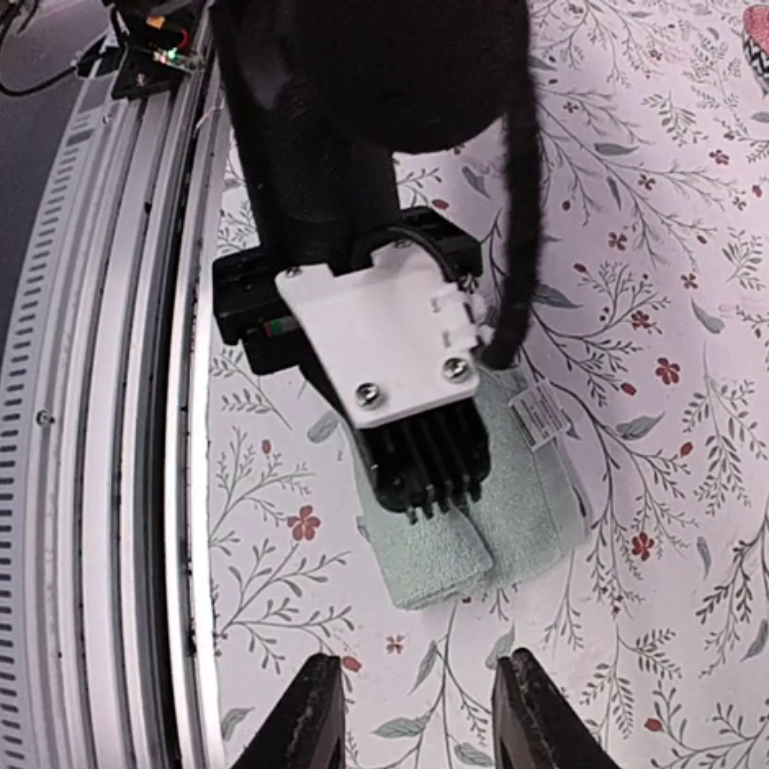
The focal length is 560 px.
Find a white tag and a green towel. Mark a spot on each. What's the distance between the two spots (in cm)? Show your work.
White tag: at (537, 409), depth ≈ 30.6 cm
Green towel: at (512, 535), depth ≈ 27.9 cm
Offset across the image ≈ 6.7 cm
Depth offset = 30.6 - 27.9 = 2.7 cm
Straight-line distance = √(offset across the image² + depth offset²) = √(6.7² + 2.7²) = 7.2 cm
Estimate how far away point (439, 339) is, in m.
0.160
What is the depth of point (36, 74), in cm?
45.3
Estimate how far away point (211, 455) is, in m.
0.307
